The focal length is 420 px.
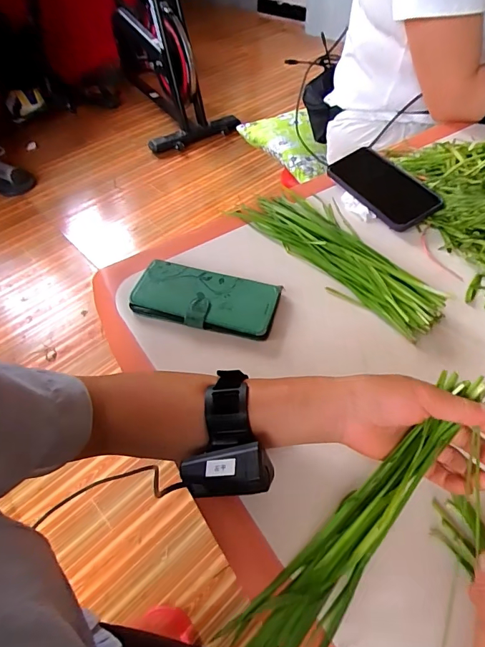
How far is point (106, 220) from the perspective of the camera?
1.72 meters

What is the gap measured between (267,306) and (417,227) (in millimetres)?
259

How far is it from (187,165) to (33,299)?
2.930 feet

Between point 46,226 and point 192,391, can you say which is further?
point 46,226

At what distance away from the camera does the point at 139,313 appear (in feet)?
1.57

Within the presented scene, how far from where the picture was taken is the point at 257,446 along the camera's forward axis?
12.66 inches

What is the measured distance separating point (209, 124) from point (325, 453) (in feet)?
6.51

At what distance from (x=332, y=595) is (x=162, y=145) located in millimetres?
1904

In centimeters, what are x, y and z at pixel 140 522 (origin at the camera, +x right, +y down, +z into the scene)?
(-24.5, 47.8, 101.2)

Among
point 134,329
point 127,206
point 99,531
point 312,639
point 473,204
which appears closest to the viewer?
point 312,639

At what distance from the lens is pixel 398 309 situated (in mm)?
471

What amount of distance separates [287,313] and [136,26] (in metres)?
2.01

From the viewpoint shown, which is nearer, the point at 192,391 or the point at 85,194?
the point at 192,391

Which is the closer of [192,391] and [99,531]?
[192,391]

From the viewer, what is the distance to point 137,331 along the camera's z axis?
47.8 cm

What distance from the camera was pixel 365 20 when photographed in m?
0.81

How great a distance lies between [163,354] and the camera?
0.46 meters

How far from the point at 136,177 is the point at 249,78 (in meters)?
1.02

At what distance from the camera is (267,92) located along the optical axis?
2.27 metres

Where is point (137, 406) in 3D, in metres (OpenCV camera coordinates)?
(-0.092, 0.072, 0.368)

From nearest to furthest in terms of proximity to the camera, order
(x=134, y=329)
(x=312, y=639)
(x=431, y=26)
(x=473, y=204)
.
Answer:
(x=312, y=639) < (x=134, y=329) < (x=473, y=204) < (x=431, y=26)

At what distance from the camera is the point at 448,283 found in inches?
20.60

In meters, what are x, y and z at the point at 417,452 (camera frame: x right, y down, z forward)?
(0.138, 0.102, 0.331)
